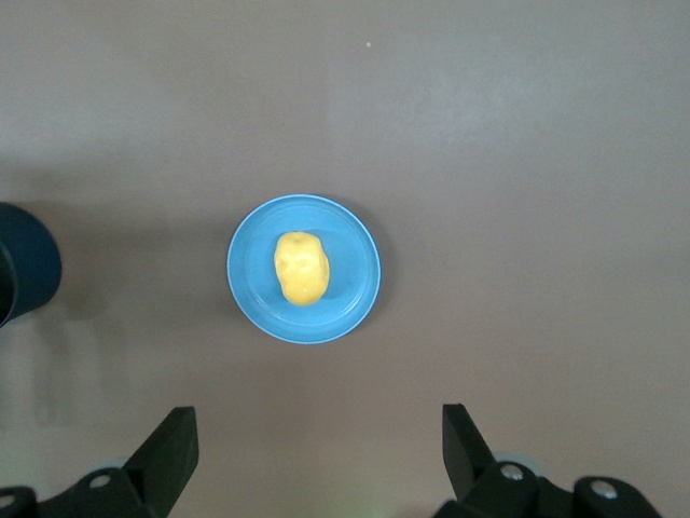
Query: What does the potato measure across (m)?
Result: 0.061
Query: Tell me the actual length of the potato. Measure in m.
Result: 0.090
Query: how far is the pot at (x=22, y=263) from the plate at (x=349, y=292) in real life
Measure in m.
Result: 0.405
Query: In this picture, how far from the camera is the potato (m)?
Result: 0.487
